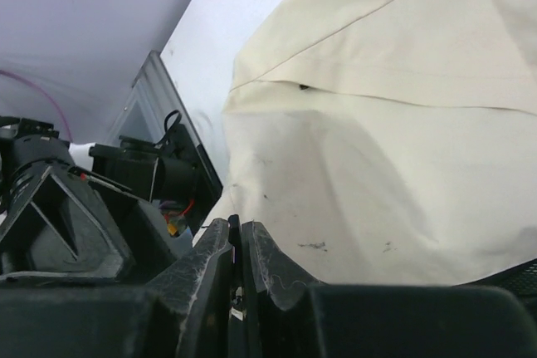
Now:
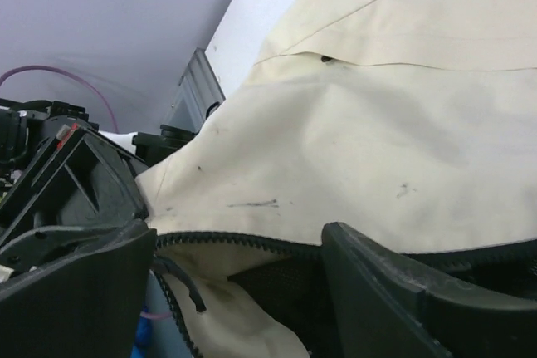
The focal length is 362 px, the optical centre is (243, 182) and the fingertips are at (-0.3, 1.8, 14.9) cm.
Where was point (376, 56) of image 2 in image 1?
[351, 85]
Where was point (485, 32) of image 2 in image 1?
[446, 70]
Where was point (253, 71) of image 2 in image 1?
[233, 95]
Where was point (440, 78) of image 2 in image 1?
[409, 113]
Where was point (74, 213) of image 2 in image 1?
[48, 253]
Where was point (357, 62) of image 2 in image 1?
[334, 90]
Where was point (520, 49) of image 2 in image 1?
[476, 89]
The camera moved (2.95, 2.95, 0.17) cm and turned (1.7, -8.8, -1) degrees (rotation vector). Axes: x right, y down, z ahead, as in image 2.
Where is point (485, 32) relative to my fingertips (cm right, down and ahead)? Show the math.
In image 1: (446, 70)
Lens distortion: small
Without the rotation = (446, 70) rotated by (-1.7, 8.8, 1) degrees = (526, 75)
Parallax in y = 75 - 32 = 43 px
Pixels from centre = 75 - 182 = -107 px
Depth = (focal length × move down - pixels from centre × move ahead) / parallax = (362 × 2.95 - (-107) × 0.17) / 43 = (1067.9 - (-18.19)) / 43 = 1086.09 / 43 = 25.3 cm
Right of the camera ≈ 17.2 cm
Down from the camera ≈ -10.6 cm
Offset = (right, down, depth) - fingertips = (17.2, -10.6, 25.3) - (-0.3, 1.8, 14.9) = (17.5, -12.4, 10.4) cm
Between the fingers? no
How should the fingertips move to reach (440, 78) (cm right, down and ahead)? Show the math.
In image 1: (409, 113)
Lens distortion: small
Without the rotation = (409, 113) rotated by (-1.7, 8.8, 1) degrees = (482, 122)
Parallax in y = 122 - 78 = 44 px
Pixels from centre = 122 - 182 = -60 px
Depth = (focal length × move down - pixels from centre × move ahead) / parallax = (362 × 2.95 - (-60) × 0.17) / 44 = (1067.9 - (-10.2)) / 44 = 1078.1 / 44 = 24.5 cm
Right of the camera ≈ 13.5 cm
Down from the camera ≈ -7.1 cm
Offset = (right, down, depth) - fingertips = (13.5, -7.1, 24.5) - (-0.3, 1.8, 14.9) = (13.8, -8.9, 9.6) cm
Between the fingers? no
